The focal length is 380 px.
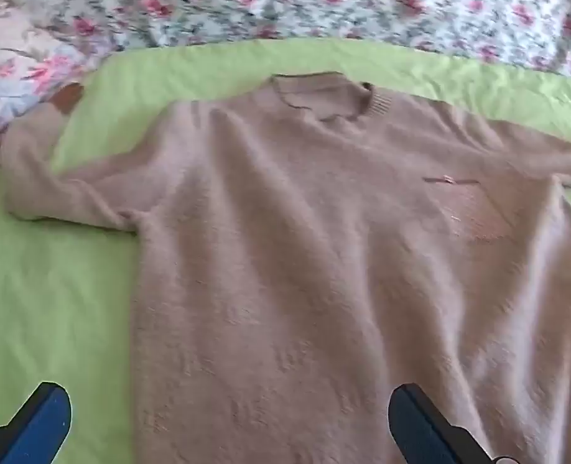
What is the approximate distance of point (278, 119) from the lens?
1.716 ft

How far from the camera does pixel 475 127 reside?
0.53 metres

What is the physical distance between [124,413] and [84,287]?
156 mm

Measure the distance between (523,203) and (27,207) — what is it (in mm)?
619

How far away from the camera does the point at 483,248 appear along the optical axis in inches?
14.00

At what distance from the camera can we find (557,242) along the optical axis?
0.34m

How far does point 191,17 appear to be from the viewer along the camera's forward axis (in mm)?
564

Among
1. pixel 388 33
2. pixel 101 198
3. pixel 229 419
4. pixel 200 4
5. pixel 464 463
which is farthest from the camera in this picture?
pixel 388 33

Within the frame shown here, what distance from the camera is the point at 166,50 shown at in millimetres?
630

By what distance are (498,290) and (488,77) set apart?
0.54 m

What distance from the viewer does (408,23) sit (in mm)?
601

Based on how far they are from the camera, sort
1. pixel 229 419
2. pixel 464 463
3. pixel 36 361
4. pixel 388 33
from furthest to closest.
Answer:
pixel 388 33
pixel 36 361
pixel 229 419
pixel 464 463

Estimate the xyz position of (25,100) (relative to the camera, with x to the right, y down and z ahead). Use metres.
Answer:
(-0.405, -0.228, 0.493)

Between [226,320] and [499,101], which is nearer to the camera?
[226,320]

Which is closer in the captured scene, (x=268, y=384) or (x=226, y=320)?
(x=268, y=384)

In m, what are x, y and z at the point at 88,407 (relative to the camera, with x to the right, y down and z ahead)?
(-0.154, 0.138, 0.253)

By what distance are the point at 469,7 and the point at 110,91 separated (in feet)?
2.27

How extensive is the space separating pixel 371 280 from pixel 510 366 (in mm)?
140

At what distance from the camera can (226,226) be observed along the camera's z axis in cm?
38.5

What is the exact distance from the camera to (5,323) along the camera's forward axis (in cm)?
31.5

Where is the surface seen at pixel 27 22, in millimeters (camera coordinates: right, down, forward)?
(-456, -414, 523)

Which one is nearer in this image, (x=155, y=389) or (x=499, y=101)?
(x=155, y=389)

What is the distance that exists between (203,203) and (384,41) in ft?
1.57
